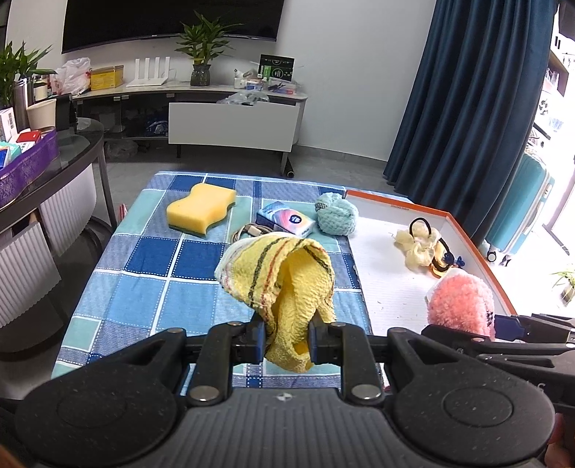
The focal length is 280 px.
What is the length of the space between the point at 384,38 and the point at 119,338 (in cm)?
161.1

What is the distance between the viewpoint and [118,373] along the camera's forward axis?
58 millimetres

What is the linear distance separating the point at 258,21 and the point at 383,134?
946 mm

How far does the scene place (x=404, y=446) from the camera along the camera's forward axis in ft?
0.127

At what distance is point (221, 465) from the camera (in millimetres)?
36

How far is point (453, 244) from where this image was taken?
407 mm

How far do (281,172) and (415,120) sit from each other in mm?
765

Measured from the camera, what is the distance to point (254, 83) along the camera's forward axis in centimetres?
109.3

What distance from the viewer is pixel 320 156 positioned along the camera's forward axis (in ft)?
5.215

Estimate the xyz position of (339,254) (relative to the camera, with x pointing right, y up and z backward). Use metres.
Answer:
(0.067, -0.026, -0.354)

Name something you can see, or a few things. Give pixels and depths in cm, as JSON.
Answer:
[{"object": "desk", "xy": [139, 291], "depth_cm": 25.0}, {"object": "yellow towel", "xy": [283, 276], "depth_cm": 12.6}]

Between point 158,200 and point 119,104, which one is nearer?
point 158,200

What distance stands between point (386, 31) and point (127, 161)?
150.6cm

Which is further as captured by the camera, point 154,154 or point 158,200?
point 154,154

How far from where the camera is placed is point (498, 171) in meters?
0.776

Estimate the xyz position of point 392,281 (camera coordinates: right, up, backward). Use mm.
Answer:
(132, -58, -326)

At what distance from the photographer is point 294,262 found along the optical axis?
12.9 centimetres

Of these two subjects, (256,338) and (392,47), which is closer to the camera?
(256,338)
